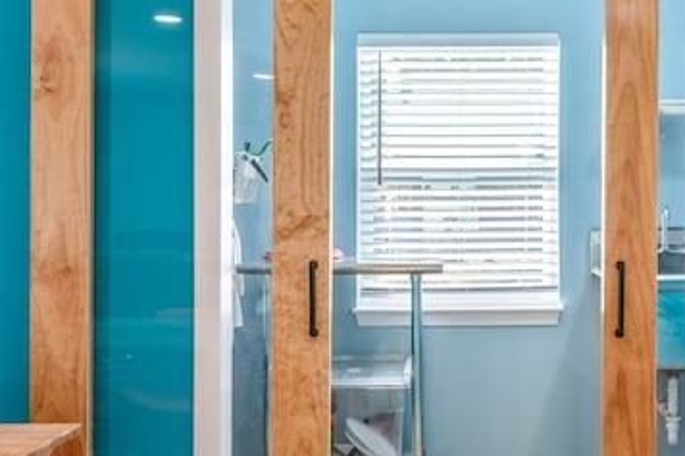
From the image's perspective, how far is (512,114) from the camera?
12.2ft

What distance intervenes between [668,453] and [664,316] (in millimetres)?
335

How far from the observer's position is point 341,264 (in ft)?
10.5

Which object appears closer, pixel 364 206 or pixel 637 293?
pixel 637 293

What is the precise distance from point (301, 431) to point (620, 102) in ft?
3.50

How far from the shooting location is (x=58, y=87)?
1983mm

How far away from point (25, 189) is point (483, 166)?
2232 mm

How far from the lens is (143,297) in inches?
78.6

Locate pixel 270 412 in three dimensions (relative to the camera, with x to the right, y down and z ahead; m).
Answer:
(-0.17, 0.44, 1.94)

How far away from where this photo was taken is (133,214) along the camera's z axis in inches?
78.8

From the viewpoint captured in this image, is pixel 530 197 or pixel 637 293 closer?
pixel 637 293

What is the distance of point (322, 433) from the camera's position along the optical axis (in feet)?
6.20

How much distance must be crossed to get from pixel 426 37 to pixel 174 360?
2.26 meters

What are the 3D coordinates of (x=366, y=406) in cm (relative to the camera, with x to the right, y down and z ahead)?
(10, 74, 334)

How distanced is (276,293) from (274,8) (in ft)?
2.20

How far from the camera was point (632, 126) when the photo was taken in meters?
1.79

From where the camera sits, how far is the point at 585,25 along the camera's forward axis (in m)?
3.62

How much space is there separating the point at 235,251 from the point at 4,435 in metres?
0.62

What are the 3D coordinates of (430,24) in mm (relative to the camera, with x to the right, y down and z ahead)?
(413, -959, 3742)

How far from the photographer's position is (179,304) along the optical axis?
6.52 feet

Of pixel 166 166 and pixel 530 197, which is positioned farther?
pixel 530 197
